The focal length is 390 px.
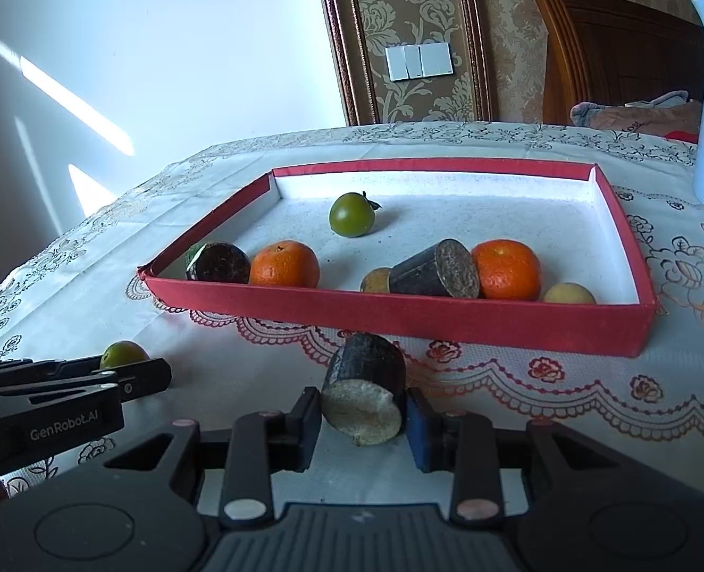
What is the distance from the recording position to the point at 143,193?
0.621 meters

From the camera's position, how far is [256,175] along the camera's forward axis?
528 mm

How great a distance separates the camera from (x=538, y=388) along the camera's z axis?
0.161 m

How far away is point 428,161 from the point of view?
1.106 feet

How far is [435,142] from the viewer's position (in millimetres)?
501

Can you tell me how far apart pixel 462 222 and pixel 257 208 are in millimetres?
200

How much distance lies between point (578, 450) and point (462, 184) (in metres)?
0.294

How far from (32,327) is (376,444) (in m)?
0.375

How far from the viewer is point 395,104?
936 millimetres

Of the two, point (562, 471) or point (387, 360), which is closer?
point (562, 471)

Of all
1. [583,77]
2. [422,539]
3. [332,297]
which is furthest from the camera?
[583,77]

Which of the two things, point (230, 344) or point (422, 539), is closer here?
point (422, 539)

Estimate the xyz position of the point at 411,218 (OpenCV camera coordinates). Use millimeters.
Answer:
(48, -55, 317)

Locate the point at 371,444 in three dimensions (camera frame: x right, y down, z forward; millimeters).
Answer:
(8, 65, 153)

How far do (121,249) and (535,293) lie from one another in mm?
432

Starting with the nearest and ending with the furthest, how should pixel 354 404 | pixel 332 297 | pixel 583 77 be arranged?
pixel 354 404, pixel 332 297, pixel 583 77

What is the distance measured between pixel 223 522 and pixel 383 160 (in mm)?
340

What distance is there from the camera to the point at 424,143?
19.54 inches

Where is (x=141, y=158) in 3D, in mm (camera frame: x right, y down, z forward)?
(-556, -340, 906)

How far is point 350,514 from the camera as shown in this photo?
5.5cm

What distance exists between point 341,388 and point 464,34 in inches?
42.12

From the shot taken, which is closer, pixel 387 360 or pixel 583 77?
pixel 387 360

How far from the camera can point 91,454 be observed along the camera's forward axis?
0.554 feet
